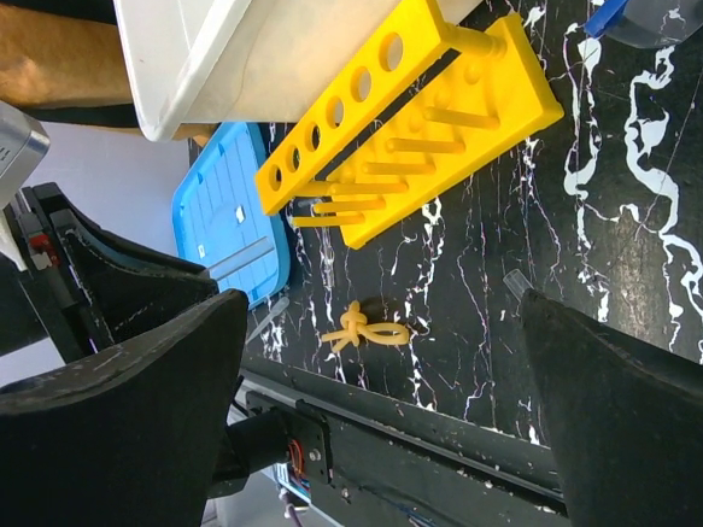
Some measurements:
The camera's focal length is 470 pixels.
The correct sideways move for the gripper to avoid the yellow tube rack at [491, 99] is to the left.
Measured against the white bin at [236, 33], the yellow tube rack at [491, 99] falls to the right in the image.
